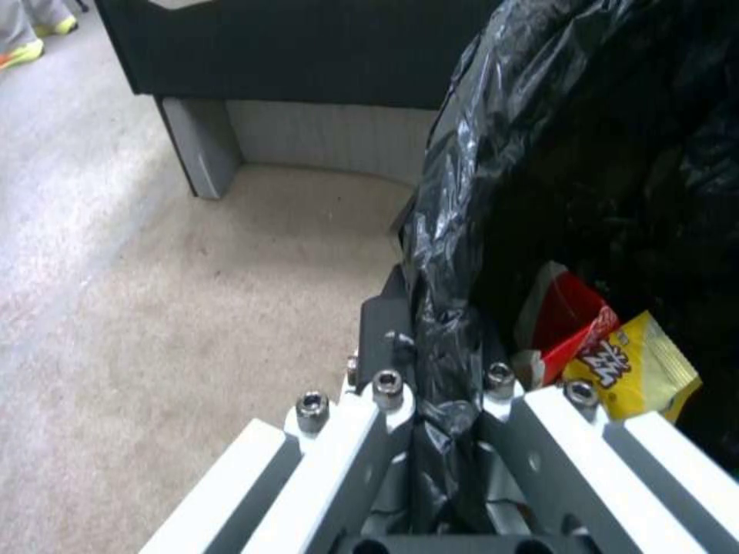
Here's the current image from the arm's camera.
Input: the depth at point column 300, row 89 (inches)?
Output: 23.5 inches
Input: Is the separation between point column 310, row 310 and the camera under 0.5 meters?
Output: nope
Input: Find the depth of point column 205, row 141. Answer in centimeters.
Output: 77.8 centimeters
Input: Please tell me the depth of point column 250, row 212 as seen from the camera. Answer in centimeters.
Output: 80.4 centimeters
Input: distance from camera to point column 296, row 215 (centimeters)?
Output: 78.4 centimeters
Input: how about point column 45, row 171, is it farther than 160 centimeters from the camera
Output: nope
